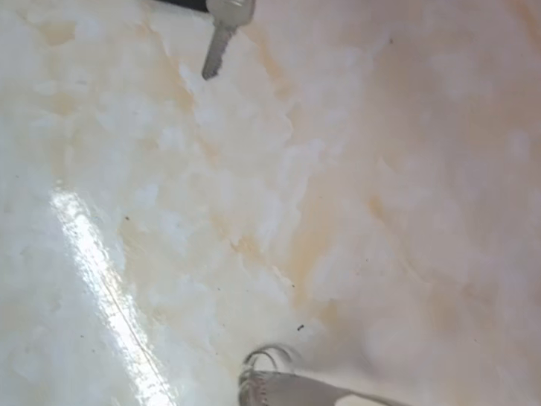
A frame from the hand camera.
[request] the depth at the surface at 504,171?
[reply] 25.8 centimeters.
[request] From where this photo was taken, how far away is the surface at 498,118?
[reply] 26.3 centimeters.
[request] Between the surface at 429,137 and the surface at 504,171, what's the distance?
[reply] 4.5 centimeters.
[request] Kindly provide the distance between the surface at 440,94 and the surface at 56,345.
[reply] 23.9 centimeters.
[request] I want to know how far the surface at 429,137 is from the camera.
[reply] 26.7 centimeters.
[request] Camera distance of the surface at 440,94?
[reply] 26.9 centimeters.
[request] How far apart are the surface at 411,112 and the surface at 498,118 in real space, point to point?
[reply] 4.9 centimeters.
